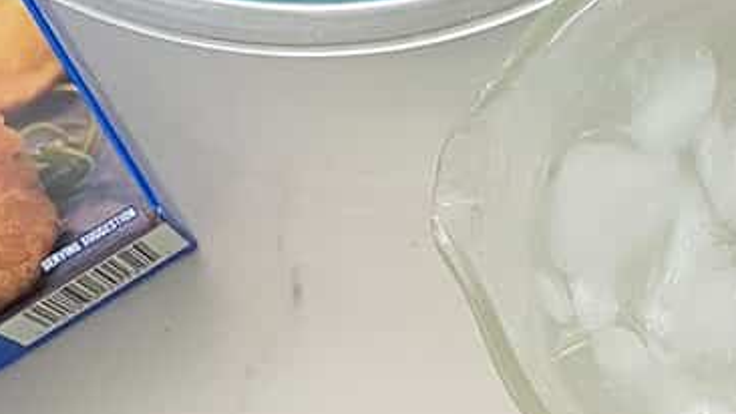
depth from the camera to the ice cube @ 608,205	0.689 m
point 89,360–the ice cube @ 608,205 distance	0.121 m
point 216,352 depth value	0.728 m
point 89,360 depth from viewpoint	0.728 m
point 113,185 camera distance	0.685 m
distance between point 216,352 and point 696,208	0.113 m
